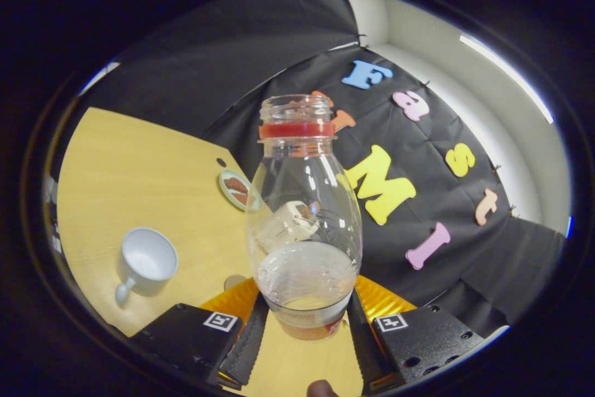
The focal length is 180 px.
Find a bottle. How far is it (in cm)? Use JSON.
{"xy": [303, 218], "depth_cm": 7.7}
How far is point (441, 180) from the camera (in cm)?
79.1
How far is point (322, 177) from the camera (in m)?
0.08
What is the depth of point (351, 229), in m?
0.09
